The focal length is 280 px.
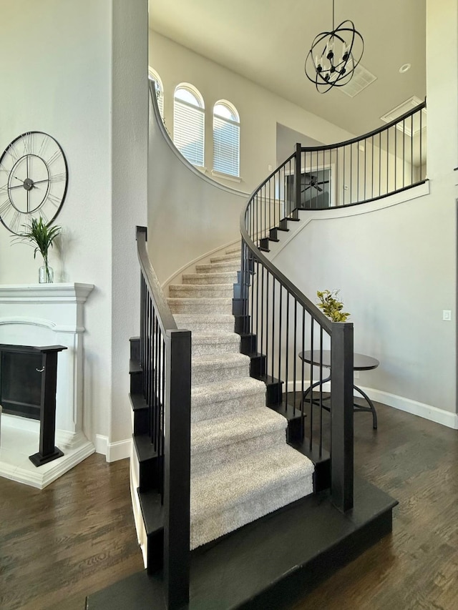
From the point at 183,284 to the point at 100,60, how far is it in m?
2.43

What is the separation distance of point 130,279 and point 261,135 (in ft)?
16.8

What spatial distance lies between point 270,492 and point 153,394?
854mm

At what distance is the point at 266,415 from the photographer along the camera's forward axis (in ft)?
6.56

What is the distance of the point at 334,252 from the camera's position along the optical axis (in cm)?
396

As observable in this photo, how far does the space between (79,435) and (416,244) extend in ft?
13.0

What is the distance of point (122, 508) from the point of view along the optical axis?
176 centimetres

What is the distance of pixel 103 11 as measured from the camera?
2.37 meters

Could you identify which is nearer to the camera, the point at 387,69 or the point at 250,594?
the point at 250,594

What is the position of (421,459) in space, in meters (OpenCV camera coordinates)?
(1.60, 1.28, 2.32)

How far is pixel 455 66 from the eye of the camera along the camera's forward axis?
2955mm

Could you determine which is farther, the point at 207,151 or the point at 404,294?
the point at 207,151

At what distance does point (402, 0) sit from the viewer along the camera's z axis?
400 centimetres

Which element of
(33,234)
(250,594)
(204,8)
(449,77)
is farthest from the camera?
(204,8)

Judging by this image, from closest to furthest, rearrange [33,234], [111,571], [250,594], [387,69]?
[250,594]
[111,571]
[33,234]
[387,69]

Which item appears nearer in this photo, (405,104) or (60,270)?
(60,270)

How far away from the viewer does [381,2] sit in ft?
13.3

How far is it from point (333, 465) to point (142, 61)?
350 cm

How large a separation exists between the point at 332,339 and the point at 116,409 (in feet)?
5.98

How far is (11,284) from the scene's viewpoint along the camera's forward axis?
257cm

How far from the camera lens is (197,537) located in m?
1.35

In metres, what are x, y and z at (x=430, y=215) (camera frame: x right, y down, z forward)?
(2.23, -0.99, 3.10)

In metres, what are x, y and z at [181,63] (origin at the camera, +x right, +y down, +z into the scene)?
(-0.84, -4.28, 4.96)
